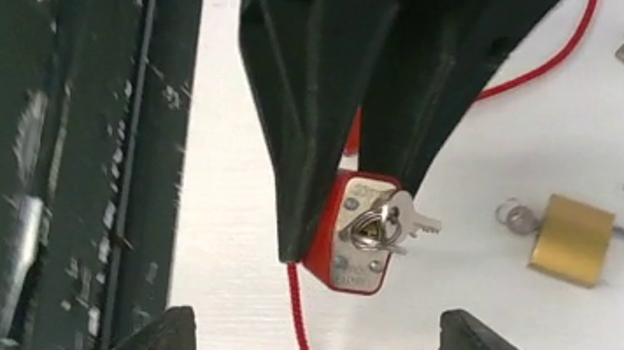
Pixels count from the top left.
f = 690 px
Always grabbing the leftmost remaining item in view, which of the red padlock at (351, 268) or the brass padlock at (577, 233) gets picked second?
The brass padlock.
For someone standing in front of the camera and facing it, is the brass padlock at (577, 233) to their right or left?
Left.
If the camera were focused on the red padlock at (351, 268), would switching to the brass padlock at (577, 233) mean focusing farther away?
Yes.
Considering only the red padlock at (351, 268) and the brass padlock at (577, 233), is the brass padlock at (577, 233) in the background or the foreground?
The background.
